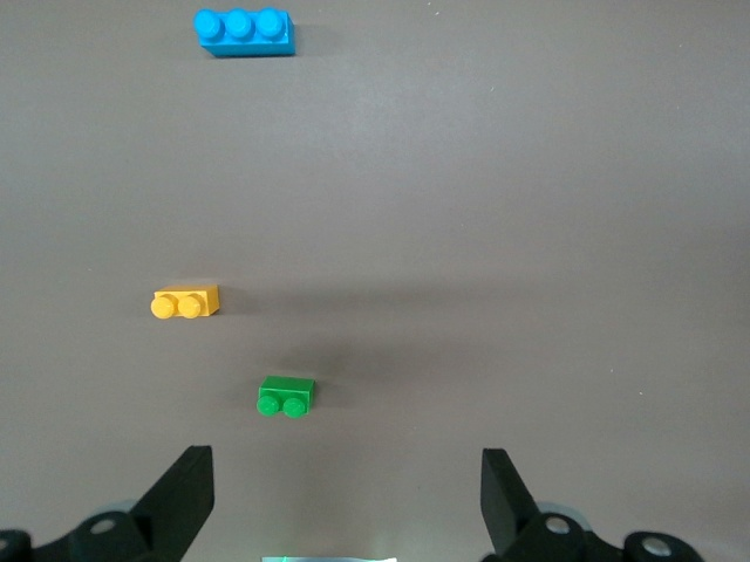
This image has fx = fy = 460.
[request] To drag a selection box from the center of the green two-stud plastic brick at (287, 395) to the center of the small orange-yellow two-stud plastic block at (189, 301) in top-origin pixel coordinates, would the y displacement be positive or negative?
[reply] negative
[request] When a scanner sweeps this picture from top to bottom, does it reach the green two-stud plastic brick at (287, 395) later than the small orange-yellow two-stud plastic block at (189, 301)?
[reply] yes
